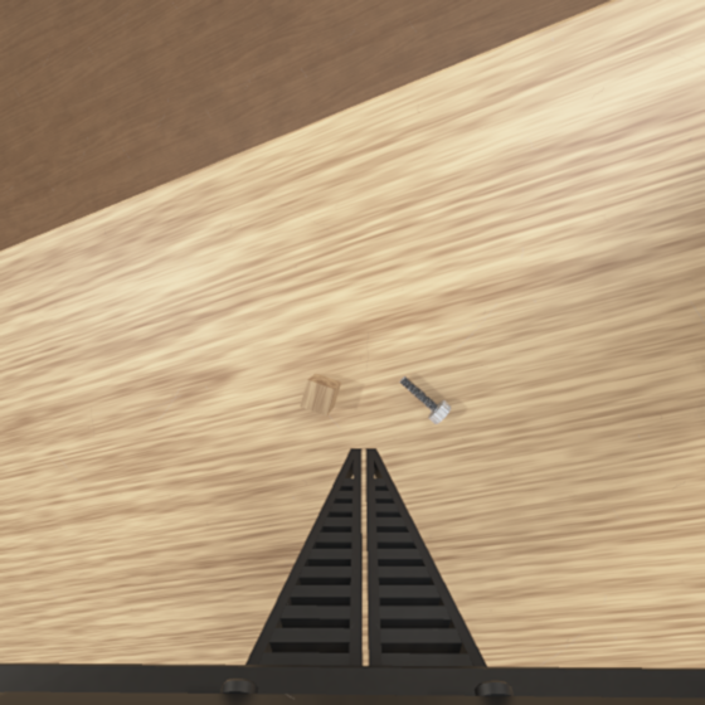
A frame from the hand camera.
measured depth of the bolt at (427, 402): 26 cm
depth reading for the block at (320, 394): 26 cm
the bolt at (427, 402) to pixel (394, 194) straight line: 12 cm
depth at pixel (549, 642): 28 cm
